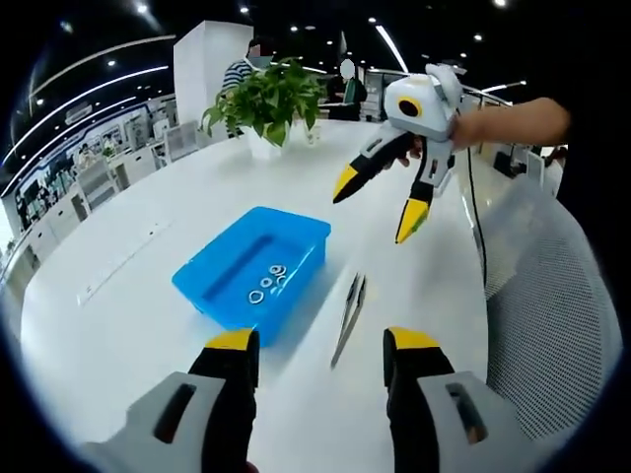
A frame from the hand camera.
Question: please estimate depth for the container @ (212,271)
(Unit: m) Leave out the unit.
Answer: 0.236

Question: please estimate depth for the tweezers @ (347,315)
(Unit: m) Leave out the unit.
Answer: 0.215

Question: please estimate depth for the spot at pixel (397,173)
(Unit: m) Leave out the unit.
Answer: 0.550

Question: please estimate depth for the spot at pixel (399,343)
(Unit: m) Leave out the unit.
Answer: 0.087

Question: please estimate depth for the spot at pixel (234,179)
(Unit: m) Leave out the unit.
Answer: 0.526

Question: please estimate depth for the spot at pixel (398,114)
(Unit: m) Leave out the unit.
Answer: 0.193

